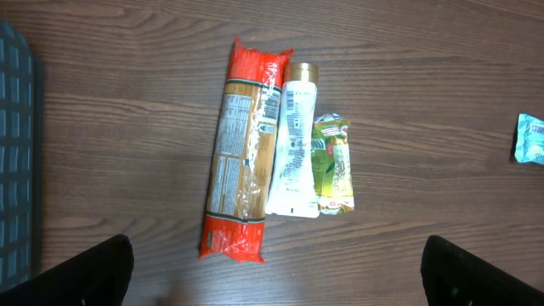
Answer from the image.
To get the pasta packet located at (x=233, y=232) over to the teal wipes pack located at (x=529, y=144), would it have to go right or left in the image? Return JSON.
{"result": "right"}
To land on the pasta packet located at (x=233, y=232), should the green snack pouch located at (x=331, y=166) move up or down on screen? Return JSON.
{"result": "down"}
Can you confirm whether the green snack pouch located at (x=331, y=166) is wider than 100 mm? Return JSON.
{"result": false}
Direction check: does moving the green snack pouch located at (x=331, y=166) to the teal wipes pack located at (x=529, y=144) mean going left or right in the image? Return JSON.
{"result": "right"}
